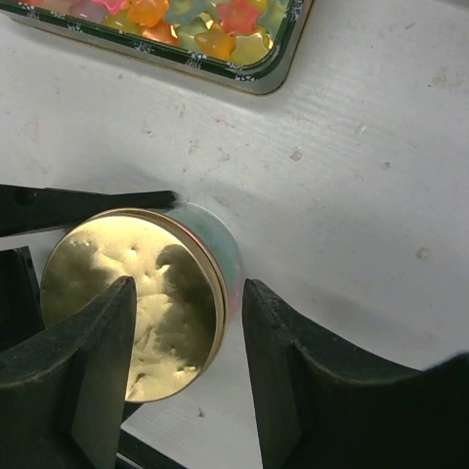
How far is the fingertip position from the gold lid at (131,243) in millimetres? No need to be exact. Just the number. 35
